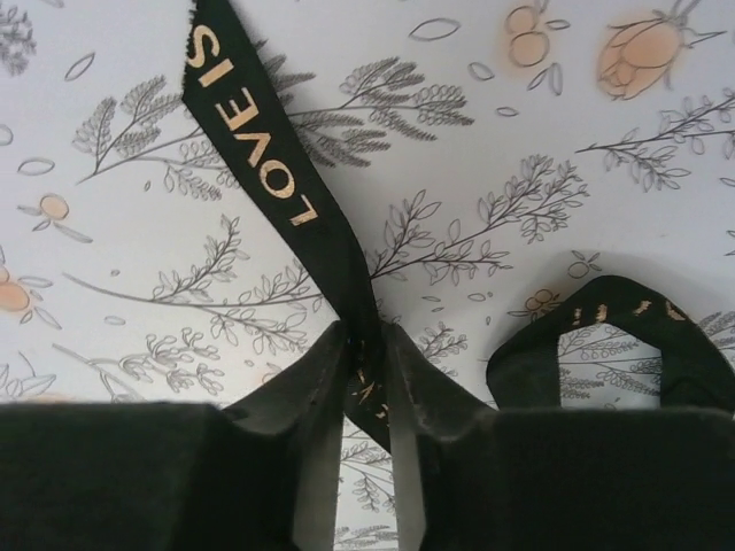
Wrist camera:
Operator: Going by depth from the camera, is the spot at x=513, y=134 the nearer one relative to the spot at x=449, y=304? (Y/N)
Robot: Y.
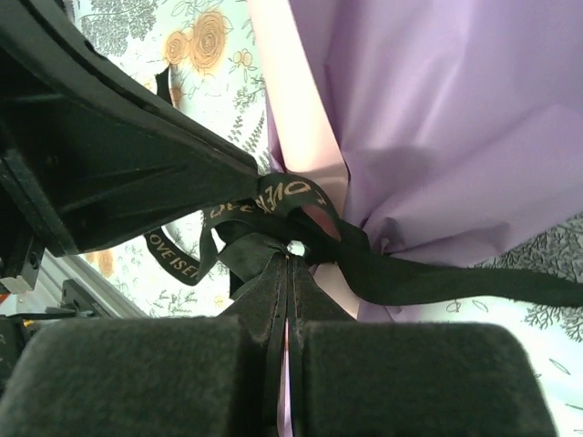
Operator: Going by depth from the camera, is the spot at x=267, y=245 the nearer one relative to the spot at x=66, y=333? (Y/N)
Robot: N.
